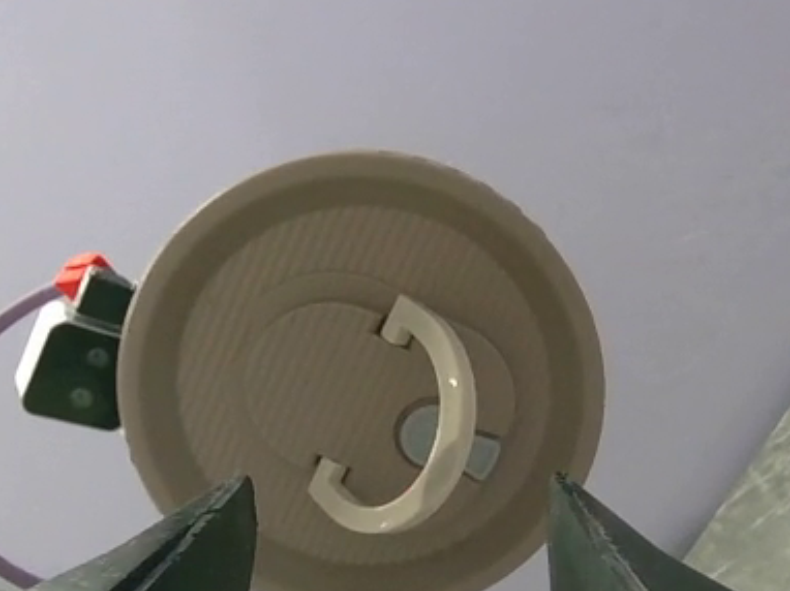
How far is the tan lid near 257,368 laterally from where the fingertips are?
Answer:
Left 3.6 cm
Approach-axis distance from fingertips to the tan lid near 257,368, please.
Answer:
About 4.8 cm
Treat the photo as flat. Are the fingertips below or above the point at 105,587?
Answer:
Above
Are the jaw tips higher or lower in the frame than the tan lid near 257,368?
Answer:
Lower
